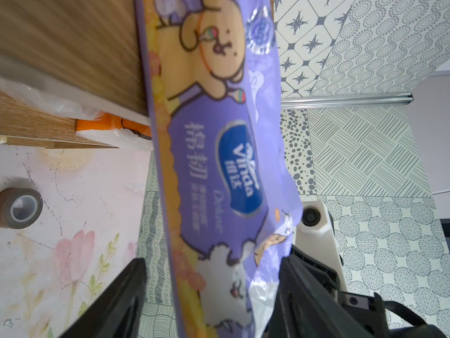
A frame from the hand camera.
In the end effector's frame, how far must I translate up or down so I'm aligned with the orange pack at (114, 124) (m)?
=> Up by 0.021 m
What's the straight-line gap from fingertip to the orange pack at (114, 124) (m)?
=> 0.174 m
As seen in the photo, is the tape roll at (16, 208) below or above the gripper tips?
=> Above
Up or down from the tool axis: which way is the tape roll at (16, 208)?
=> Down
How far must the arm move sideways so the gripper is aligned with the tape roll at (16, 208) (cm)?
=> Left by 29.4 cm
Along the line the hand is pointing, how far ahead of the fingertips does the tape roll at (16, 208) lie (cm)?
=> 16.9 cm
